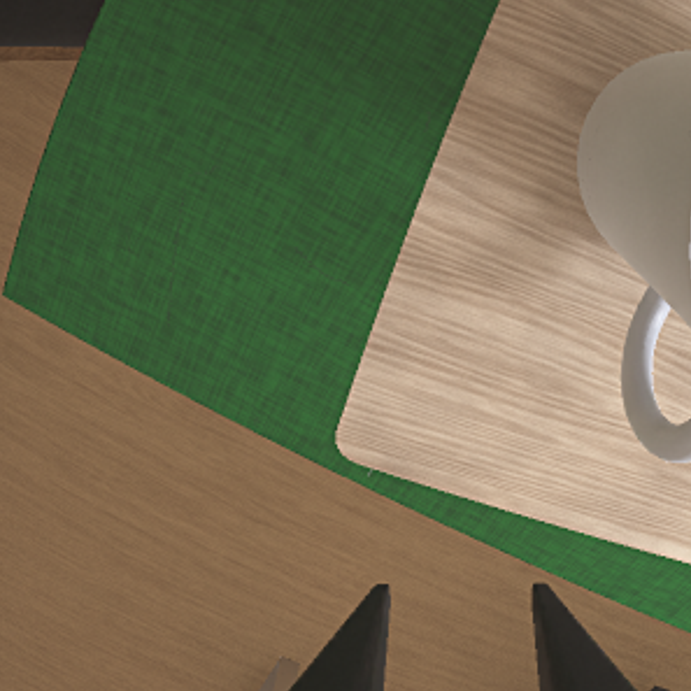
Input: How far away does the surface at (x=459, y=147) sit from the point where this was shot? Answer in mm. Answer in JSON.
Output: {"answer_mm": 208}
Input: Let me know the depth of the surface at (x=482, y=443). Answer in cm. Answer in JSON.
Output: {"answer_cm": 24.7}
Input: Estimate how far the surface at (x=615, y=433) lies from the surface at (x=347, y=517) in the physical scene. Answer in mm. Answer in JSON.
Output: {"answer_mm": 1172}
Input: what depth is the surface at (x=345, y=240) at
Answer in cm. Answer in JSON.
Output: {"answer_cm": 22.6}
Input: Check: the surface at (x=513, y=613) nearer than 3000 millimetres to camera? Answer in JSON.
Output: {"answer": true}
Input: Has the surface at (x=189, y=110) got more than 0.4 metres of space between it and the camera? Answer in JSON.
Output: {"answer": false}
